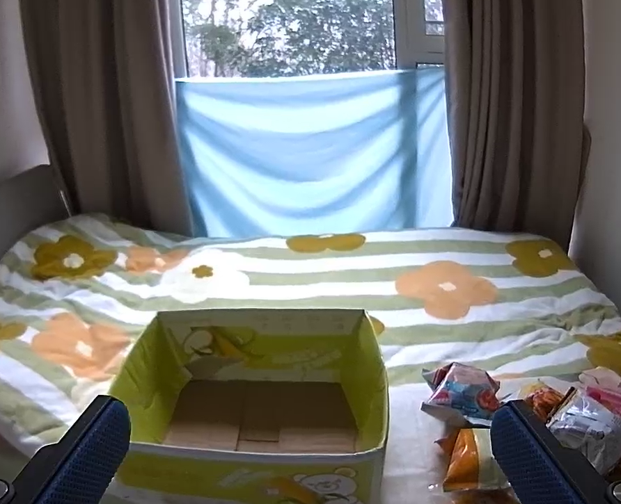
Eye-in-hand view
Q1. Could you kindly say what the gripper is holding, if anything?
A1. Nothing, as far as I can see.

Q2. Which object lies further away from the lens, the spot at x=290, y=272 or the spot at x=173, y=236?
A2. The spot at x=173, y=236

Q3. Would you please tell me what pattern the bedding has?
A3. It has green and white stripes with large flowers.

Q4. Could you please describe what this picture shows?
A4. An open, empty yellow-green cardboard box sits in front of a bed with patterned bedding, with several colourful packets to its right and a curtained window behind.

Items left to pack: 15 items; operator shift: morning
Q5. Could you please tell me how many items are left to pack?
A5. There are 15 items left to pack.

Q6. Need depth of the empty yellow-green cardboard box at pixel x=257, y=410 from the camera.
A6. 56 centimetres

Q7. Could you estimate how far the spot at x=593, y=264 is from the camera?
A7. 134 centimetres

